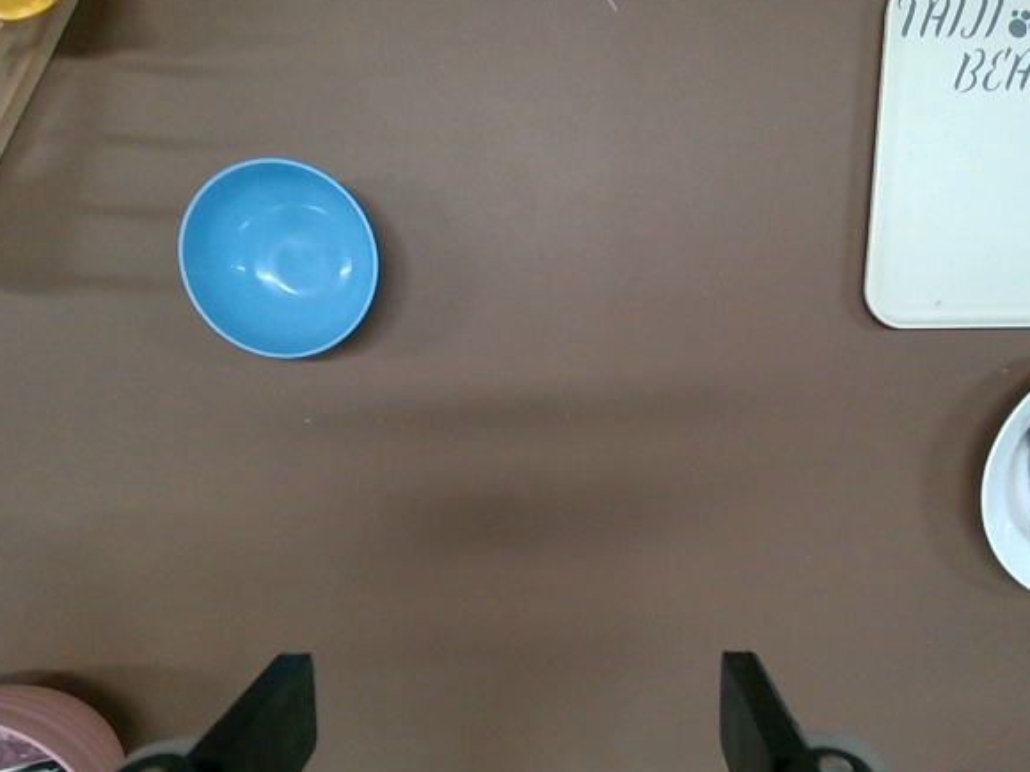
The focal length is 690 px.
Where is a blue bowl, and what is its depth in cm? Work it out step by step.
Position in the image: (279, 265)
Edge pixels: (180, 258), (377, 258)
Span in the image = 377 - 180 = 197 px
Actual span ≈ 13.1 cm
Distance = focal length · actual span / span in the image = 690 · 13.1 / 197 = 45.9 cm
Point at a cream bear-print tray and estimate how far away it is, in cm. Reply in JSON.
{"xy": [997, 204], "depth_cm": 53.1}
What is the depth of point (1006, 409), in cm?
57.0
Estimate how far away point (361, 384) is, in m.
0.540
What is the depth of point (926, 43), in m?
0.504
